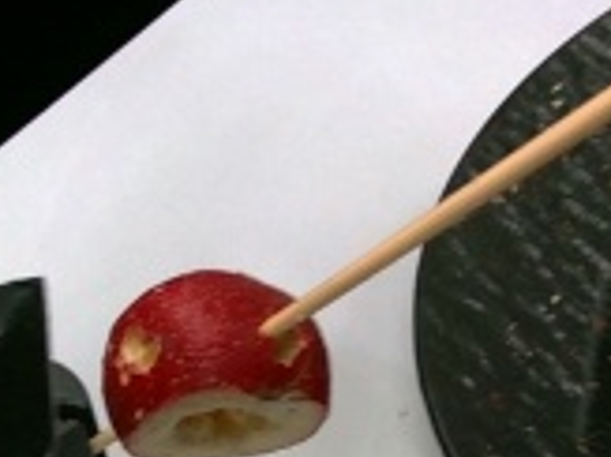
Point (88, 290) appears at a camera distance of 31.4 cm.
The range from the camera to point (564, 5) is 29.5 cm.
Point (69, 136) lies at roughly 44.4 cm from the camera.
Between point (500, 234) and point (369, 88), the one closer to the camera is point (500, 234).
